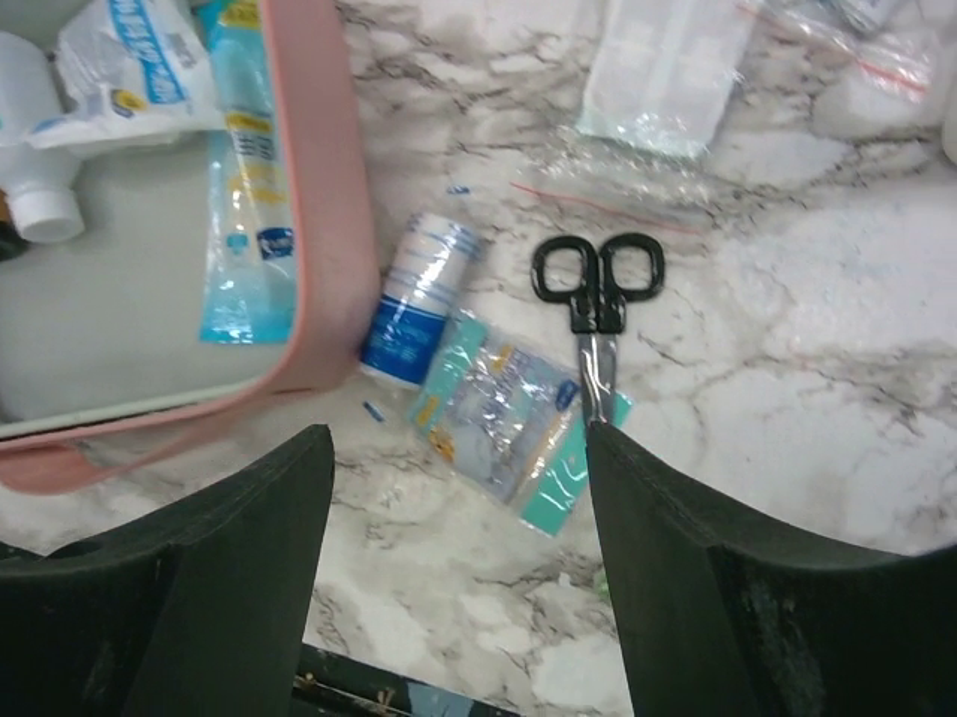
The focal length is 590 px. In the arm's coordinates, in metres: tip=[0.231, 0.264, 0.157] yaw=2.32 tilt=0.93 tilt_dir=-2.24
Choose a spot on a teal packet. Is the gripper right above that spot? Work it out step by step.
Teal packet: at (497, 410)
Spot straight below the gripper: (526, 413)
Error right in the image ≈ -0.014 m
Error up in the image ≈ 0.002 m
Image right, in the arm's axes = (cos(yaw), sin(yaw)) = (cos(2.32), sin(2.32)) = (-0.681, 0.732)
Image up, in the arm's axes = (-sin(yaw), cos(yaw)) = (-0.732, -0.681)
Move = error right * image right + error up * image up = -0.014 * (-0.681, 0.732) + 0.002 * (-0.732, -0.681) = (0.008, -0.012) m
Target = tip + move = (0.231, 0.264) + (0.008, -0.012) = (0.239, 0.252) m
Distance to move = sqrt(0.008^2 + (-0.012)^2) = 0.014 m
Lined up (within 0.02 m)? 0.014 < 0.02, so yes
